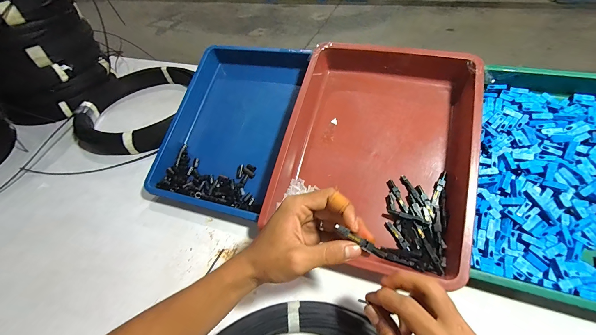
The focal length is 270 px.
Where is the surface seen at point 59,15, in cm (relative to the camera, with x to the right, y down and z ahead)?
(-50.1, -32.0, 56.5)

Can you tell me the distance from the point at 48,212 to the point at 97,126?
0.798 ft

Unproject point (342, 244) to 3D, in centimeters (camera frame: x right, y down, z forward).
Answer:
(4.1, 7.2, 25.2)

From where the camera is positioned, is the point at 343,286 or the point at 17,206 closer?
the point at 343,286

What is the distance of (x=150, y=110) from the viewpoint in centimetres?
71.9

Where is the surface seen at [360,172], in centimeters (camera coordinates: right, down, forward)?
(9.9, 0.7, 43.0)

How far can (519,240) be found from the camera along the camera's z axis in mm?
351

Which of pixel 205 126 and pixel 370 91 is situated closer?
pixel 370 91

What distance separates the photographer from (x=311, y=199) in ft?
0.882

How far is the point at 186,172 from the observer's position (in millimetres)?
485

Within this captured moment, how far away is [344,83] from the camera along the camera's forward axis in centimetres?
49.3

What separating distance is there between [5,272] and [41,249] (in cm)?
4.5

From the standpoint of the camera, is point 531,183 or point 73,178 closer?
point 531,183

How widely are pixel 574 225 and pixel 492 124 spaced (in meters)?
0.163

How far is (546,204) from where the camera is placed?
0.354 m

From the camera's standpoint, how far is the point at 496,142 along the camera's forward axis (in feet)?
1.291

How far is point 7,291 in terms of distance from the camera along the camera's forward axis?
14.69 inches

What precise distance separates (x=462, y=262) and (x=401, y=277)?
0.113 meters

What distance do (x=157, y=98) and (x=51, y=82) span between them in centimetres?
21.2

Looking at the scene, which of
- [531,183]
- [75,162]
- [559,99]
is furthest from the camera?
[75,162]

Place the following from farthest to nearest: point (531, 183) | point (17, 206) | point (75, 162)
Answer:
point (75, 162) > point (17, 206) > point (531, 183)

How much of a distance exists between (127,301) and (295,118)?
0.349 meters

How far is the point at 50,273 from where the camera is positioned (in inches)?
15.46
